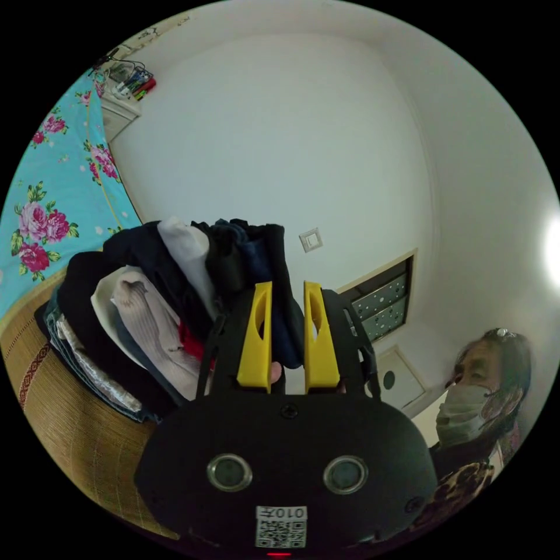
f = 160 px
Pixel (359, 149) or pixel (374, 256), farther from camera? pixel (374, 256)
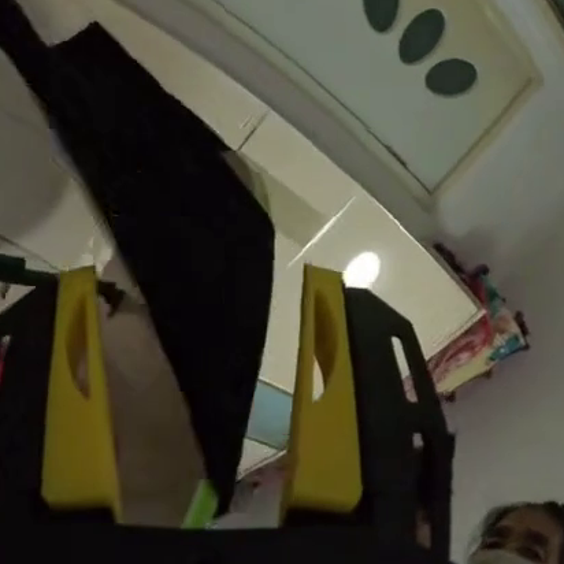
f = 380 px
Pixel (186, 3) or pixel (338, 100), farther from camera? pixel (338, 100)
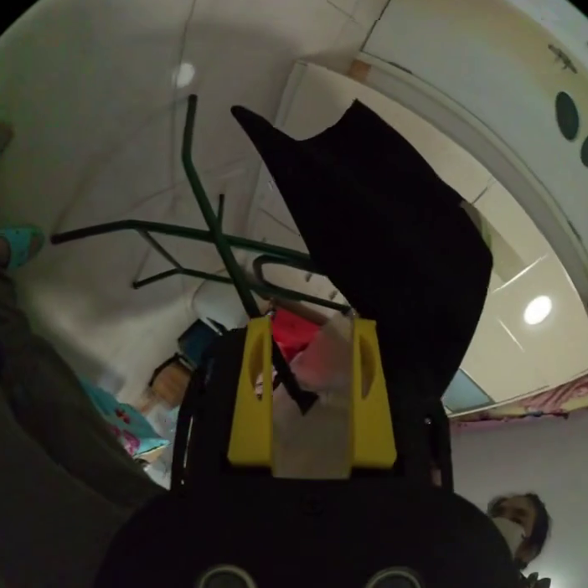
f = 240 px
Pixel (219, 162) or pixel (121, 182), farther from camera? pixel (219, 162)
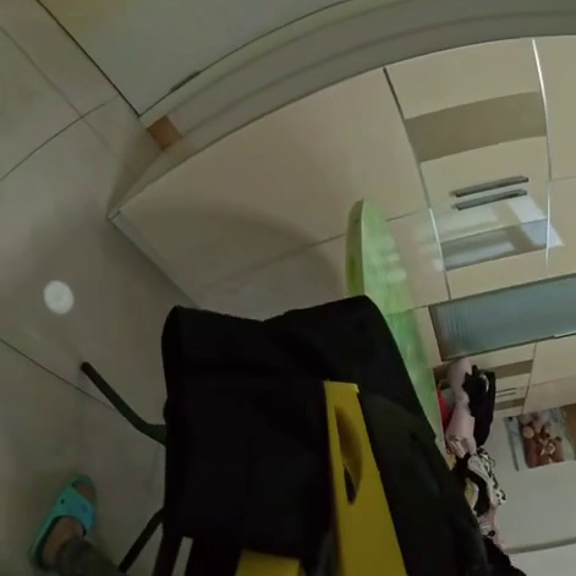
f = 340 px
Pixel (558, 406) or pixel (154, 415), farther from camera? pixel (558, 406)
